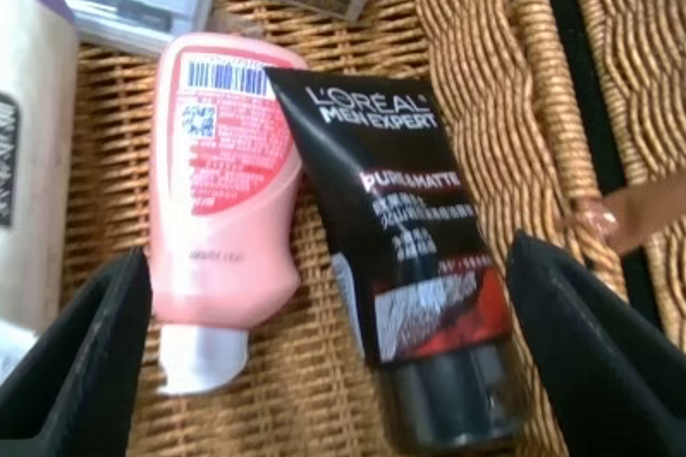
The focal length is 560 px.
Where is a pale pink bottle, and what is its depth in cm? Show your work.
Position in the image: (227, 162)
Endpoints: (219, 387), (230, 37)
Size in pixels = sqrt((230 - 219)^2 + (387 - 37)^2) = 350 px
Actual size: about 11.4 cm
Distance from the camera = focal length * actual size / size in pixels = 560 * 11.4 / 350 = 18.2 cm
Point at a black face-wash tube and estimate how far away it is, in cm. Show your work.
Position in the image: (418, 277)
Endpoints: (351, 78), (473, 445)
Size in pixels = sqrt((473 - 351)^2 + (445 - 78)^2) = 387 px
Actual size: about 12.1 cm
Distance from the camera = focal length * actual size / size in pixels = 560 * 12.1 / 387 = 17.5 cm
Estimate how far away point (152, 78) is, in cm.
20.8
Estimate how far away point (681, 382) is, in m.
0.08
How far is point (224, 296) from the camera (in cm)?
17.8
